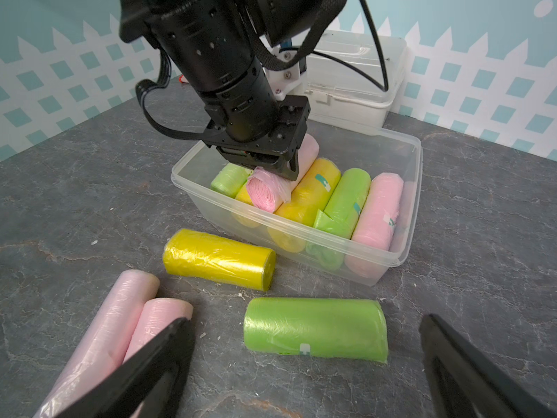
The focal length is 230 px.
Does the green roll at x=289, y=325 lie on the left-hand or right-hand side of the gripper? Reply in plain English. To line up with the green roll at x=289, y=325, the gripper must shift left.
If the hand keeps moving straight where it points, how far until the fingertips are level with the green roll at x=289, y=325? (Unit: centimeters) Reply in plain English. To be level with the green roll at x=289, y=325, the gripper must still advance 9.5 cm.
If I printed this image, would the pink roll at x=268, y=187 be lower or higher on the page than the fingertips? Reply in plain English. The pink roll at x=268, y=187 is higher in the image.
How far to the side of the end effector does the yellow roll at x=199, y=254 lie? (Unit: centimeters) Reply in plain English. To line the gripper up with the yellow roll at x=199, y=254, it needs to move 12.7 cm to the left.
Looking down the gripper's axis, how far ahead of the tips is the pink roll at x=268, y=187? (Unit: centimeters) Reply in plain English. Along the tool axis, the pink roll at x=268, y=187 sits beyond the tool tip by 20.0 cm.
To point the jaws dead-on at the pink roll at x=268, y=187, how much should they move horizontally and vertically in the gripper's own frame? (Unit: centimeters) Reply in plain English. To center the pink roll at x=268, y=187 on the tool axis, the gripper moves 4.6 cm to the left and 2.5 cm down.
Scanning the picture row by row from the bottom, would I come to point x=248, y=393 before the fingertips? Yes.
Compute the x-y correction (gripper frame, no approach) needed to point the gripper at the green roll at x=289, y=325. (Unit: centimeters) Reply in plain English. The sideways and vertical offset from the gripper's axis to the green roll at x=289, y=325 is 1.6 cm to the left and 11.8 cm down.
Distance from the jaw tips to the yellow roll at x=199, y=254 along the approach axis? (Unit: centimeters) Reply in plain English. Along where the gripper points, the separation between its tips and the yellow roll at x=199, y=254 is 16.0 cm.
